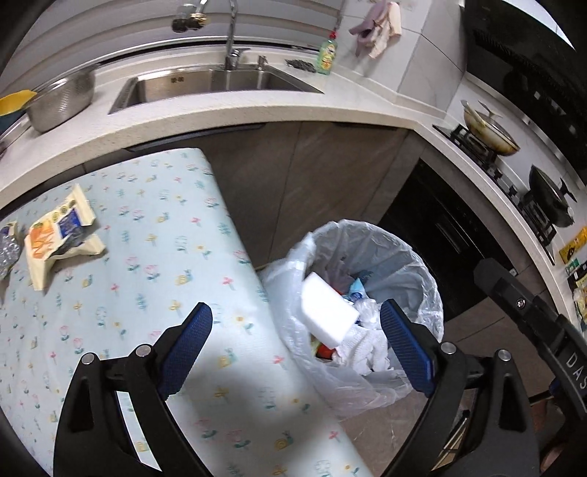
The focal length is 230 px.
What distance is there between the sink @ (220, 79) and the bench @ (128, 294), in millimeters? 821 millimeters
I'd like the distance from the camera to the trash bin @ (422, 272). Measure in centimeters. 31.5 centimeters
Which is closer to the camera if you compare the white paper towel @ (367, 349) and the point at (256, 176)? The white paper towel @ (367, 349)
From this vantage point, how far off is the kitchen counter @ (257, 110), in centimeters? 40.6 centimeters
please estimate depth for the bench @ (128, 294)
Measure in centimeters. 19.4 centimeters
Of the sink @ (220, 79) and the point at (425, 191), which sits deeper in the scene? The point at (425, 191)
